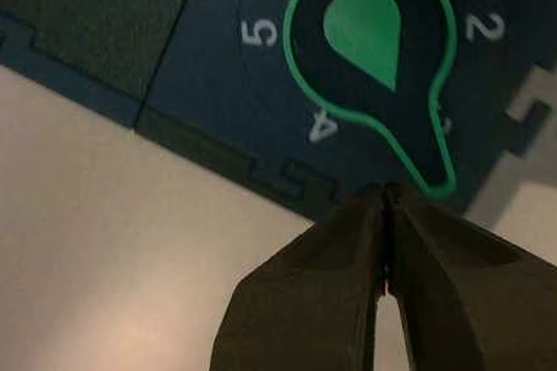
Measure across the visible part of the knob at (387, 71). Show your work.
Physical span ≈ 3.9 cm
Endpoints: (289, 71), (450, 72)
Span in the image = sqrt((450 - 289)^2 + (72 - 71)^2) = 161 px
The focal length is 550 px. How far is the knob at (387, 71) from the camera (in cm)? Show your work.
Distance from the camera = focal length * physical span / span in the image = 550 * 3.9 / 161 = 13.3 cm
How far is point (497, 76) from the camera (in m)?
0.15
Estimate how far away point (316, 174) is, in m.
0.16
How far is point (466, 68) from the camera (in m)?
0.15
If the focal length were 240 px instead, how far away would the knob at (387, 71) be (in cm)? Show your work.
Distance from the camera = focal length * physical span / span in the image = 240 * 3.9 / 161 = 5.8 cm
